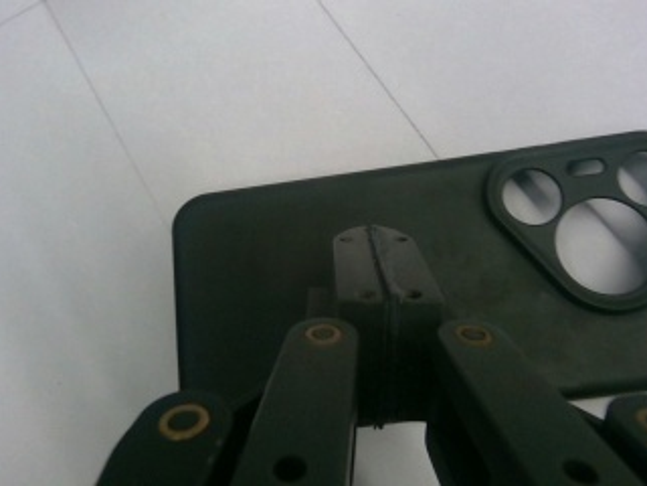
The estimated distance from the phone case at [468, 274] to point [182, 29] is 142 millimeters.
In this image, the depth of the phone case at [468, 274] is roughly 131 millimeters.
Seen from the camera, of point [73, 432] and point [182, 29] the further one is point [182, 29].
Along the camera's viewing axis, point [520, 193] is 145 millimeters out.
